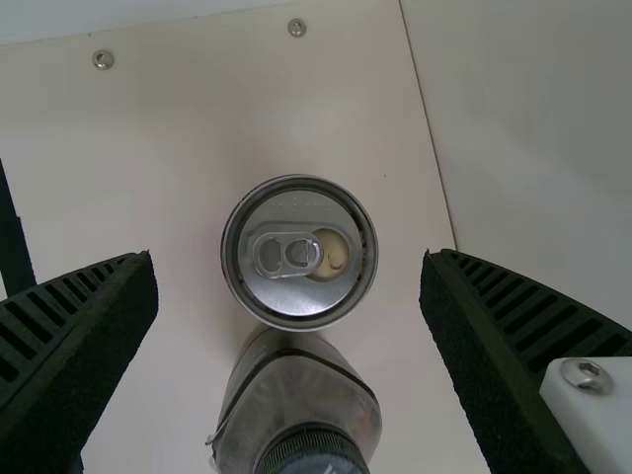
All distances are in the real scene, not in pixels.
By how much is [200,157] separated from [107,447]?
21.2cm

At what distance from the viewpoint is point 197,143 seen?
277 mm

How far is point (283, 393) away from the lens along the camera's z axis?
15.1cm

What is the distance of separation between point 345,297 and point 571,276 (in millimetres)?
144

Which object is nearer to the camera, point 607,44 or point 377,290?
point 607,44

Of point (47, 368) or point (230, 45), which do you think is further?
point (230, 45)

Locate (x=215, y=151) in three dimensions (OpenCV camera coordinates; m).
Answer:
(-0.072, -0.061, 0.278)

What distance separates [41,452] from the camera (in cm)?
6.3

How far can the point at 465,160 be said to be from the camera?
0.895 feet

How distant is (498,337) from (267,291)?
7.8 cm

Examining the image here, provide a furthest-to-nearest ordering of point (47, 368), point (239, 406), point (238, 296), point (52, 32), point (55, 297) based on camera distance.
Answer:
point (52, 32) > point (239, 406) > point (238, 296) > point (55, 297) > point (47, 368)

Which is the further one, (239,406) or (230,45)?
(230,45)

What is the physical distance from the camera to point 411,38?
0.299 metres

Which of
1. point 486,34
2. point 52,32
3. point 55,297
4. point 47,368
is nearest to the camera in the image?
point 47,368

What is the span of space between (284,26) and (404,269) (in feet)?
0.667

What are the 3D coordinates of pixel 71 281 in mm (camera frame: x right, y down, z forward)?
(-59, 11, 93)

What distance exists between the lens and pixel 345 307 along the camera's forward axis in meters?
0.138

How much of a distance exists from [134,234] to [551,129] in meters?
0.263

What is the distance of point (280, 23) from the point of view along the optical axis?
0.286 meters

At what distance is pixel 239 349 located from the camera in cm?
27.9

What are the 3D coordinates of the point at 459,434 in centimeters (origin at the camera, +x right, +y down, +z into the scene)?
(11.3, 15.6, 30.5)

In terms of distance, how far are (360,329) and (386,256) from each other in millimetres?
59

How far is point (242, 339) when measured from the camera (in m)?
0.280
